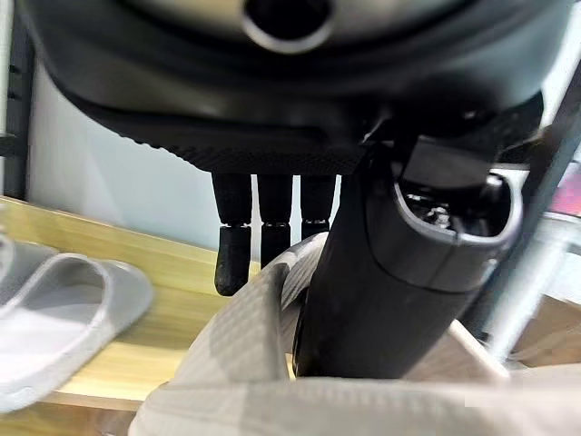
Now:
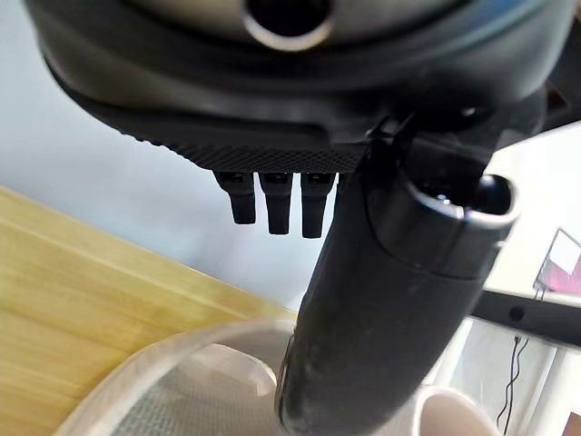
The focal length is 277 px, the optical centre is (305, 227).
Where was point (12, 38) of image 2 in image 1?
hidden
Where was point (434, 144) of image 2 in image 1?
on the gripper
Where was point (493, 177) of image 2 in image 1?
on the gripper
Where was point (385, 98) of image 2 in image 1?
on the gripper
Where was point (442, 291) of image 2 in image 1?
on the gripper
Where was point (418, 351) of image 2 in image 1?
on the gripper
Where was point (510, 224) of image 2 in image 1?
on the gripper
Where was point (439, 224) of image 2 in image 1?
on the gripper
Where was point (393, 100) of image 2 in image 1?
on the gripper
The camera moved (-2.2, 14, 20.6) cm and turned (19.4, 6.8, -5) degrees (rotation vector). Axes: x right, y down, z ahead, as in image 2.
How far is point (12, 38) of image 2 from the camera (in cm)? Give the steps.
Same point in image 1: hidden, so can't triangulate
Depth ≈ 18.7 cm
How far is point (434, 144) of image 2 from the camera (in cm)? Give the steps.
Same point in image 1: it moves with the camera, so can't triangulate
Depth ≈ 5.0 cm
